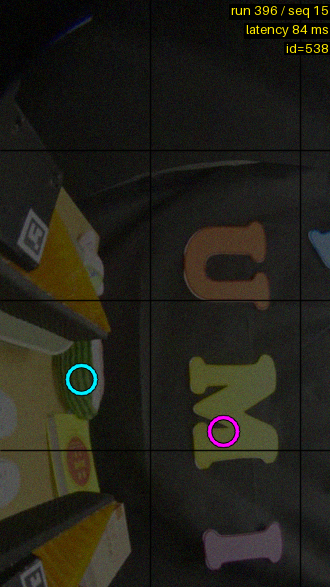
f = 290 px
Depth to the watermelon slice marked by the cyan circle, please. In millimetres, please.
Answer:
approximately 661 millimeters
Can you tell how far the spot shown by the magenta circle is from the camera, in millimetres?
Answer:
approximately 795 millimeters
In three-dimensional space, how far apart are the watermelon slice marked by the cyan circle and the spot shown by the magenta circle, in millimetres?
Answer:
approximately 508 millimeters
